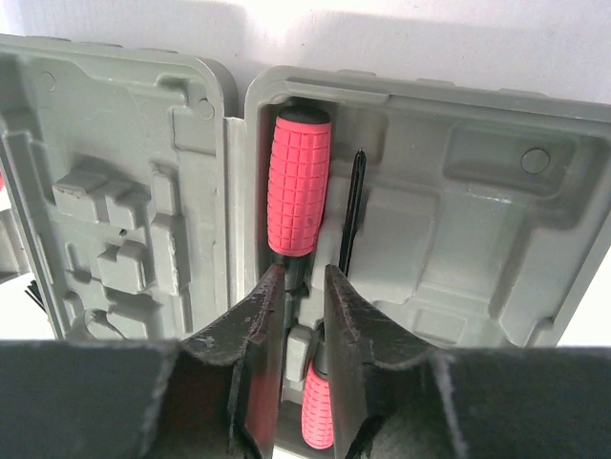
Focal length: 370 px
(1) I'm curious how long the thick red-handled driver at (300, 160) is. No need to be exact.
Solution: around 6 centimeters
(2) Which is nearer to us in this shot, the thick red-handled driver at (300, 160) or the tool case at (135, 162)?
Solution: The closer one is the thick red-handled driver.
(3) The thick red-handled driver at (300, 160) width? No need to be exact.
Solution: Around 2 centimeters across.
(4) How far does the thick red-handled driver at (300, 160) sit from the tool case at (135, 162)? No need to be exact.
Solution: It's about 9 centimeters.
